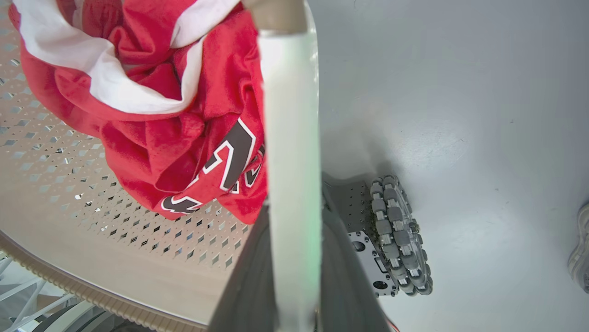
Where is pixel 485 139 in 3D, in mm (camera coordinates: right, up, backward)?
(329, 41, -375)

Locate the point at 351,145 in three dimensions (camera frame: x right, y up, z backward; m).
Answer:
(0.115, 0.035, -0.443)

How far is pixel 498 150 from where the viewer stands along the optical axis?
0.38 metres

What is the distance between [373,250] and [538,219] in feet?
1.15

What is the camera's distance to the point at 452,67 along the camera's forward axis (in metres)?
0.35

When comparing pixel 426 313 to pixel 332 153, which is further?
pixel 426 313

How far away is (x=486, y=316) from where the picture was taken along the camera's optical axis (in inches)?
21.31

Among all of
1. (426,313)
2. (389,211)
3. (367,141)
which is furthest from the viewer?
(426,313)

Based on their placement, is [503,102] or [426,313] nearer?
[503,102]

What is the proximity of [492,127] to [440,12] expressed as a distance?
20.4cm

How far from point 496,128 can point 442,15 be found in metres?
0.20

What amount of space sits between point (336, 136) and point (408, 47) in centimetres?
18.6

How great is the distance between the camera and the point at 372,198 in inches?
15.15

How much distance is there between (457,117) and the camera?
1.227 ft

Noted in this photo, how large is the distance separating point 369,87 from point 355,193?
0.19 meters

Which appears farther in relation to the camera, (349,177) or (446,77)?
(349,177)

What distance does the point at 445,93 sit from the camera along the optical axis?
0.36 m

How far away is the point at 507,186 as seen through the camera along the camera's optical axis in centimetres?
39.5

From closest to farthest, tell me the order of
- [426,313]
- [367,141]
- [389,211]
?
[389,211] < [367,141] < [426,313]

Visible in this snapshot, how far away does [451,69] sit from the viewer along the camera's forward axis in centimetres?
35.0

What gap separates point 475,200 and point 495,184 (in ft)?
0.15

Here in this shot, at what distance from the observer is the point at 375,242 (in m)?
0.34

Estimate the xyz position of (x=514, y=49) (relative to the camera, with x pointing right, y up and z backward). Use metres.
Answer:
(0.330, 0.170, -0.319)
